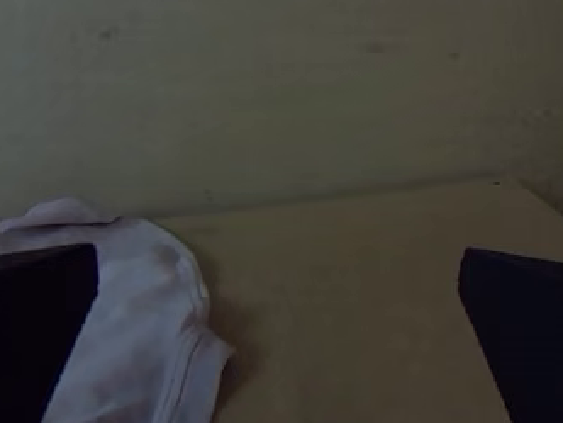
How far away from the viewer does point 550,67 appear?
0.551 metres

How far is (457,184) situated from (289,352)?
29.6cm

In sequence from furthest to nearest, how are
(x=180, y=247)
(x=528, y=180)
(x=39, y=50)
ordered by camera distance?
1. (x=528, y=180)
2. (x=39, y=50)
3. (x=180, y=247)

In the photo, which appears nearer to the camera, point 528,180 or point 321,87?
point 321,87

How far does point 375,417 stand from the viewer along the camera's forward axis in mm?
281

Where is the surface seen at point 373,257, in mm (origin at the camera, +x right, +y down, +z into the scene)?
(71, 36, 446)

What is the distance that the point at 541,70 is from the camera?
0.552m

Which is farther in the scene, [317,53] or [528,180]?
[528,180]

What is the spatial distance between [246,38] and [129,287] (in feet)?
0.841

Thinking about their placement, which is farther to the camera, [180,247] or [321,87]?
[321,87]

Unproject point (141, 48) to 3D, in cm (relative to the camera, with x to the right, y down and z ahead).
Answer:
(-13.4, -15.2, 52.8)

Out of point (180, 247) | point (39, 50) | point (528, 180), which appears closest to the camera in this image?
point (180, 247)

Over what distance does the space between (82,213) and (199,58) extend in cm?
18.9

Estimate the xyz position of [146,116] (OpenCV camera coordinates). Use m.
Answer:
(-0.131, -0.090, 0.551)

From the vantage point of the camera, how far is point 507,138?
22.66 inches

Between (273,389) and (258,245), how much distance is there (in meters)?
0.192

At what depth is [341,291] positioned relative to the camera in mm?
406

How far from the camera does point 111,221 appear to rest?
21.70 inches

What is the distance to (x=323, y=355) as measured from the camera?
1.108ft

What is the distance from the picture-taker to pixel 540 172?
1.941 feet

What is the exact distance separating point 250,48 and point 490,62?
242 mm

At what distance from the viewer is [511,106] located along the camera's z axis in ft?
1.849

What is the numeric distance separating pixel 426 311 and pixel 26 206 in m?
0.426
